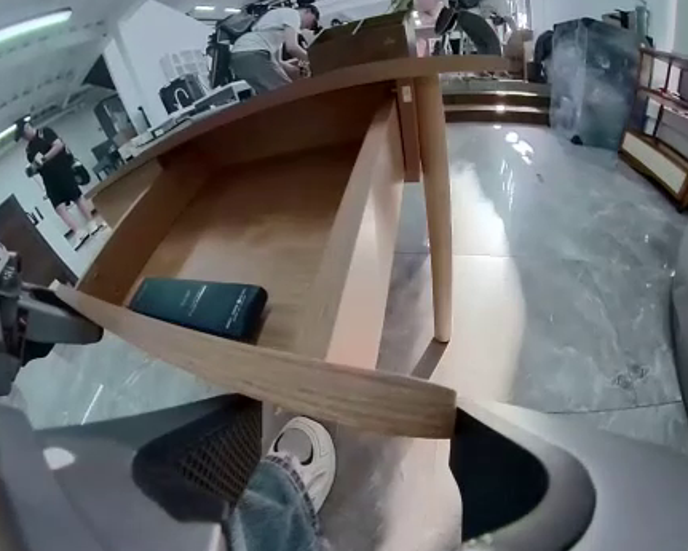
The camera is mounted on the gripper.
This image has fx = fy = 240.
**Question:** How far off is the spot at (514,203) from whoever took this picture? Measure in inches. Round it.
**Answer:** 28 inches.

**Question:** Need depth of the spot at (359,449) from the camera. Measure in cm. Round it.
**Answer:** 34 centimeters.

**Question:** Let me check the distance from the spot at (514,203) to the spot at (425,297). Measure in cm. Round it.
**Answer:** 54 centimeters.

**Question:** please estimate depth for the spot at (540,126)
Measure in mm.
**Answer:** 1339 millimeters.

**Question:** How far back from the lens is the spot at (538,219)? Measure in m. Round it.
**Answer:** 0.63 meters.

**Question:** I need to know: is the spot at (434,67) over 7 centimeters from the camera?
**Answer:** Yes.

